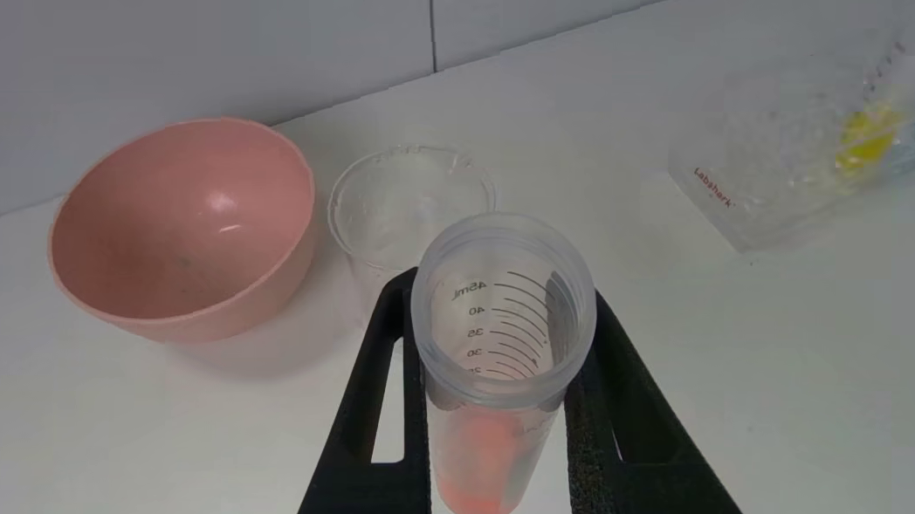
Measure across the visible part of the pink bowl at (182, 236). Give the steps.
True size ≈ 15.0 cm
Opposite edges: (50, 234), (313, 228)
Size in the image = sqrt((313 - 50)^2 + (234 - 228)^2) = 263 px
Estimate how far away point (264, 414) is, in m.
0.337
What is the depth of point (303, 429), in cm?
33.0
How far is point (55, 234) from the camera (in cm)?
31.1
